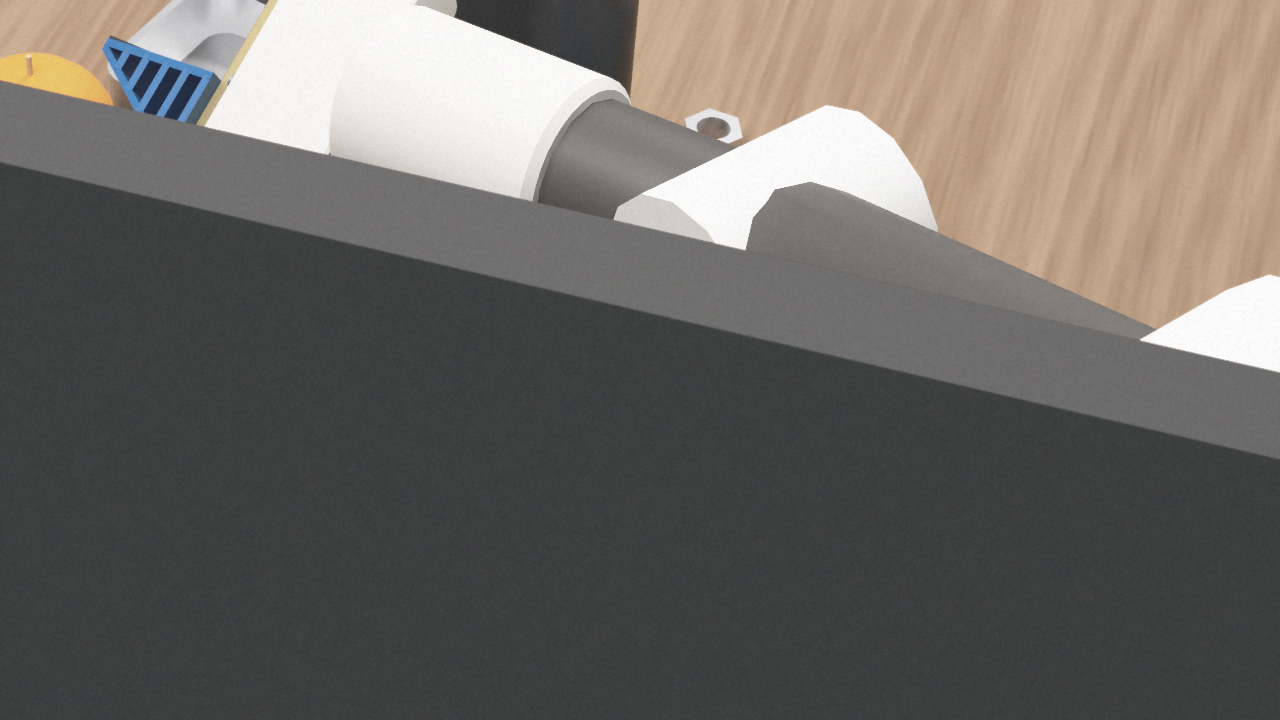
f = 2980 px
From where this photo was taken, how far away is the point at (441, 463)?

It's 1.7 ft away.

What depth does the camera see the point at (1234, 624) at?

I'd say 1.6 ft.

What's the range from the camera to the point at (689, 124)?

Close to 4.7 ft.

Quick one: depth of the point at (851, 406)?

The depth is 1.6 ft.

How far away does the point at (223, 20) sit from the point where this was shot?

Looks like 4.8 ft.

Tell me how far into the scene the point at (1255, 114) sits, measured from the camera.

That's 4.9 ft.

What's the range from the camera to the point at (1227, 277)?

Its depth is about 4.6 ft.

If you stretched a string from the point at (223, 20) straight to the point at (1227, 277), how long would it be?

The distance is about 1.6 ft.

